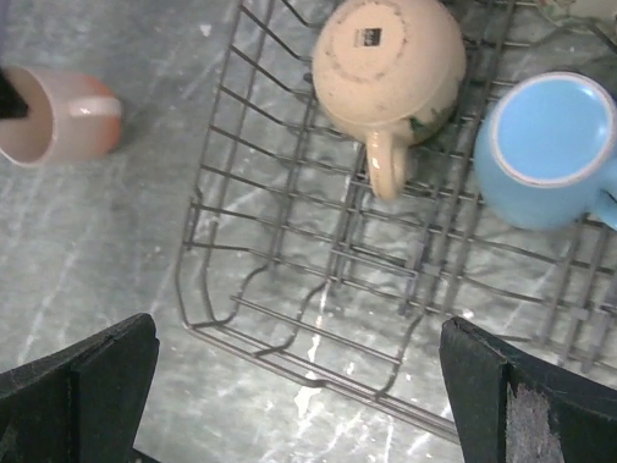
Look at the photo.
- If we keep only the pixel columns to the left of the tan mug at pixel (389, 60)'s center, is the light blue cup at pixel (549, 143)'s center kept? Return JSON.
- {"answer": "no"}
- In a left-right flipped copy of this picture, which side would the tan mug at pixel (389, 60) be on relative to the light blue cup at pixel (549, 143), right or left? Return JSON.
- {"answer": "right"}
